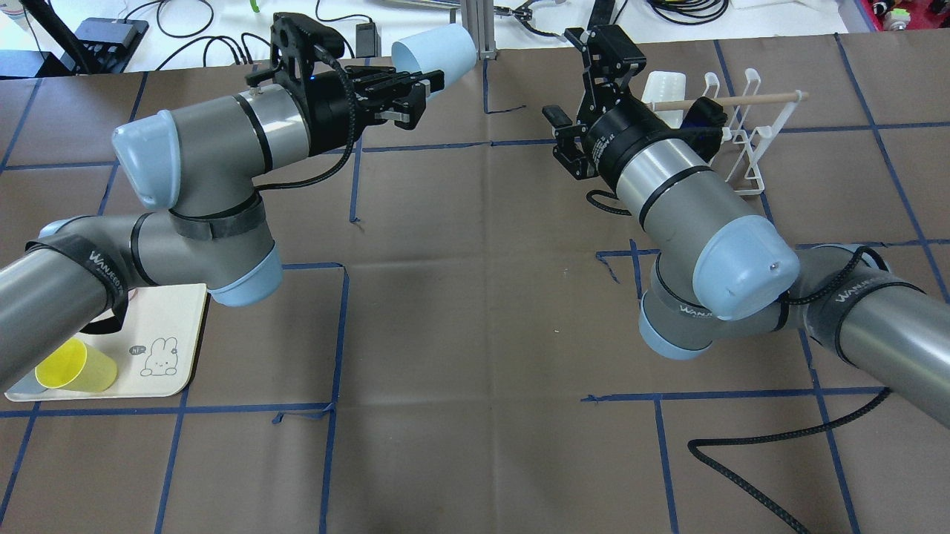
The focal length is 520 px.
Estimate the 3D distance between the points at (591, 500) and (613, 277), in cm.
34.4
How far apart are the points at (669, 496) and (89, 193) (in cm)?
114.1
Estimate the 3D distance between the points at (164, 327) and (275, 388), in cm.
23.1
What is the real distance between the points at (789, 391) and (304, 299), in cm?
77.2
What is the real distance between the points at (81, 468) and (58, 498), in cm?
4.7
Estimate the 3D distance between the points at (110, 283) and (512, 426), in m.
0.536
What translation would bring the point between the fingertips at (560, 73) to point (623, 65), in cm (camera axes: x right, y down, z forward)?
4.0, 3.4, -10.9
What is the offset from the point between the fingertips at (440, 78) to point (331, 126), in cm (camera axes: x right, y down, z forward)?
-9.9, 8.4, -10.4
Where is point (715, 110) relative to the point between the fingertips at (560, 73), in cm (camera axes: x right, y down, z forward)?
13.3, 6.8, -8.6
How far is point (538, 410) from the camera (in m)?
0.775
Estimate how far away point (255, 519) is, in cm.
73.7
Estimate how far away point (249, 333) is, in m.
0.856
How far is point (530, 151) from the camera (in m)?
0.972
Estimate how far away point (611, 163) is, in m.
0.473
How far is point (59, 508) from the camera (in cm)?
75.7
